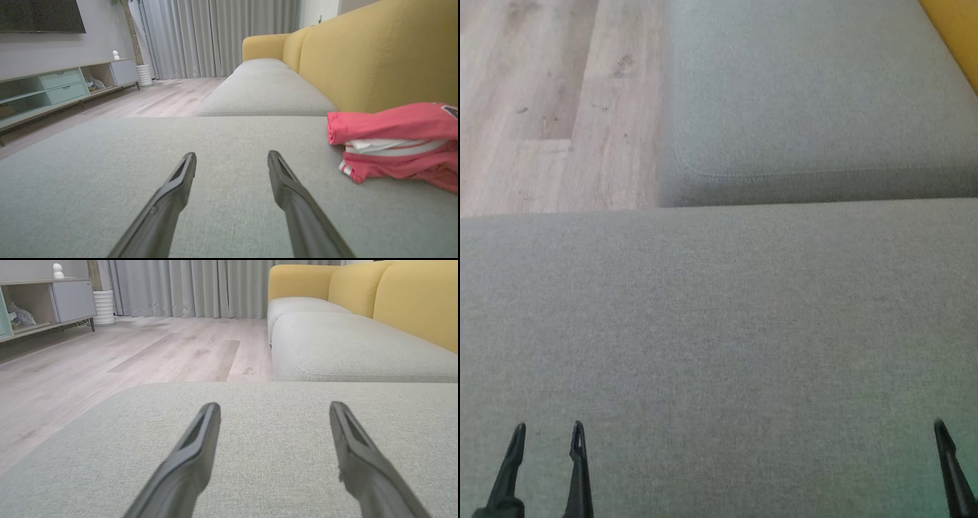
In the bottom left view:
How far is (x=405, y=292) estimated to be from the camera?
1.162m

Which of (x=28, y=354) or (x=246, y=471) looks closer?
(x=246, y=471)

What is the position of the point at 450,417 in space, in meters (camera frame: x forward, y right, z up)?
(0.316, 0.290, -0.038)

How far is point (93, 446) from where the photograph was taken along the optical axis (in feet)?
1.117

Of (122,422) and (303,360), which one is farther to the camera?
(303,360)

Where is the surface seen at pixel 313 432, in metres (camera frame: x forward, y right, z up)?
(0.313, 0.100, -0.052)

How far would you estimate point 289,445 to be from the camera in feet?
0.968

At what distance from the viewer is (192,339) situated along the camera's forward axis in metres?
2.544

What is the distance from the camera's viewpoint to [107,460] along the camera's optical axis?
0.309 m

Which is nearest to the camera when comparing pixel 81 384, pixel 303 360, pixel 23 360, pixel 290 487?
pixel 290 487

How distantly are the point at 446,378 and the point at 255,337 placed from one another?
82.07 inches

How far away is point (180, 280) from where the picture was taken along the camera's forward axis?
3.692 metres

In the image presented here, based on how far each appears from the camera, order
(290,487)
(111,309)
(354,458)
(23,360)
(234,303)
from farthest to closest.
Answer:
(234,303)
(111,309)
(23,360)
(290,487)
(354,458)

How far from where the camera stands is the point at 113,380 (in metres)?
1.616

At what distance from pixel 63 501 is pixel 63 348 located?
2.379 m

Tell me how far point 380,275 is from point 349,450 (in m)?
1.793

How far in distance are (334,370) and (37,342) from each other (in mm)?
2681

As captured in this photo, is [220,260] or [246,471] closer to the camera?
[246,471]

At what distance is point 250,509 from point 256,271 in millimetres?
3707

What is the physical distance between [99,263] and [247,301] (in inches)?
73.70

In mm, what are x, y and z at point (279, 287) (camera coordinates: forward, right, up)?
(2767, 521, 1045)

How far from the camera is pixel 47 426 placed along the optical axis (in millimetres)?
1157

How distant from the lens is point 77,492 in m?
0.269
